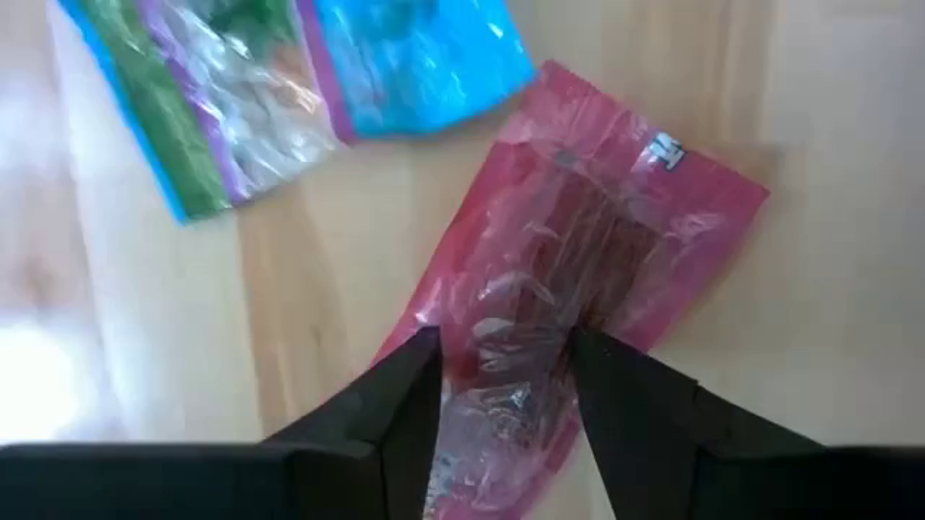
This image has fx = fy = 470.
Query: In gripper terms, how much left/right and up/down until the tool tip points at the red candy at (578, 275)? [cm] A rough figure will do. Answer in a sentence.
Result: The offset is 1 centimetre to the right and 2 centimetres up.
